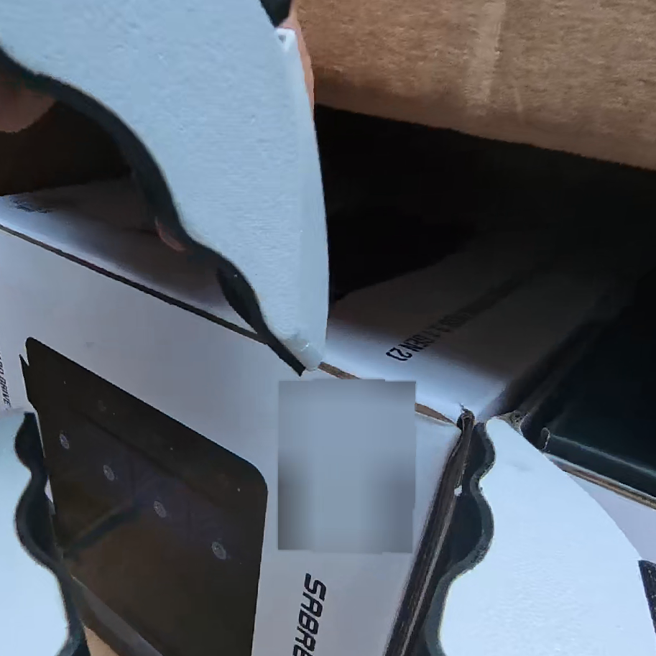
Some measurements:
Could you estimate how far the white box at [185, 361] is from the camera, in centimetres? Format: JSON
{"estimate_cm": 19.7}

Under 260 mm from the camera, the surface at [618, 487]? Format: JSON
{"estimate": true}

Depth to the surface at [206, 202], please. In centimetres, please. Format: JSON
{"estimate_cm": 8.2}

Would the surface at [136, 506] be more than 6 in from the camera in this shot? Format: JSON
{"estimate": true}

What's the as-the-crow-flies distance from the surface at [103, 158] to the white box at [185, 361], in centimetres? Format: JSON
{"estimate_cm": 16.4}

